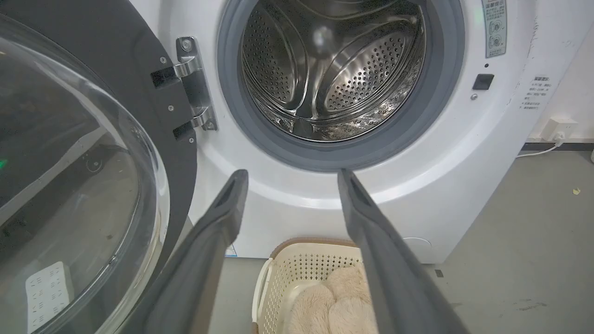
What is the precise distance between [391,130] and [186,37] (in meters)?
0.350

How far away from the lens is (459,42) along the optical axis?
277 mm

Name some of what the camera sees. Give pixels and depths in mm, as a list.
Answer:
- basket [297, 265]: 532 mm

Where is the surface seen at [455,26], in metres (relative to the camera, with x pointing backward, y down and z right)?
(-0.265, -0.165, 0.199)

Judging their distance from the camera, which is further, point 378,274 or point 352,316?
point 352,316

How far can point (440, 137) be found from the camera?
0.361 meters

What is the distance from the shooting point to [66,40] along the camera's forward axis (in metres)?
0.184

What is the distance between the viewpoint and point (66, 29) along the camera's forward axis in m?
0.183

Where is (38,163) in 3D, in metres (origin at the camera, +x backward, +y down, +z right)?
(-0.195, 0.002, -0.230)

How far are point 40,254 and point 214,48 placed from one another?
30.9cm

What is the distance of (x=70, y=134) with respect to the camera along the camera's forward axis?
0.660 feet

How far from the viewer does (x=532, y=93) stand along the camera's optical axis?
28.8cm

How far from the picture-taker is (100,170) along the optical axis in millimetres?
241

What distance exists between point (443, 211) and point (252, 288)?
0.472m

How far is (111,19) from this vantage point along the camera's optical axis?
0.209m

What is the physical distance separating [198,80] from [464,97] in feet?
1.279

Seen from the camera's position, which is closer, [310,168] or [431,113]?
[431,113]
